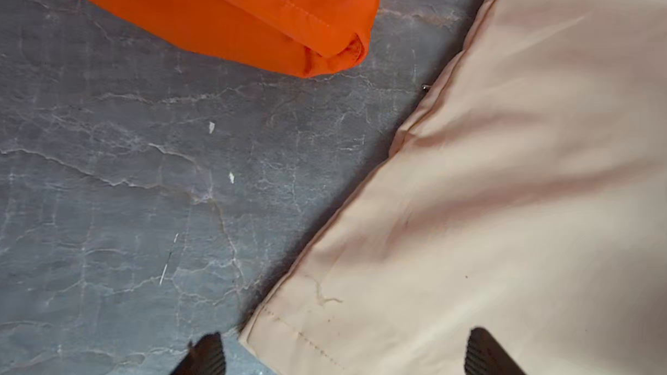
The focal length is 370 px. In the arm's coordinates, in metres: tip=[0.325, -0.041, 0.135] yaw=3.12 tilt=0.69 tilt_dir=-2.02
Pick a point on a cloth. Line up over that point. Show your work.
Cloth: at (580, 209)
Going straight down, the gripper lands at: (269, 269)
Offset right in the image ≈ 0.212 m
Offset up in the image ≈ 0.030 m
Image right, in the arm's axes = (cos(yaw), sin(yaw)) = (cos(3.12), sin(3.12)) = (-1.000, 0.022)
Image up, in the arm's axes = (-sin(yaw), cos(yaw)) = (-0.022, -1.000)
Move = offset right · image right + offset up · image up = 0.212 · (-1.000, 0.022) + 0.030 · (-0.022, -1.000) = (-0.213, -0.025) m
Target = tip + move = (0.325, -0.041) + (-0.213, -0.025) = (0.112, -0.066) m
Length of the move = √((-0.213)² + (-0.025)²) = 0.214 m
Already lined up (within 0.02 m)? 0.214 ≥ 0.02, so no
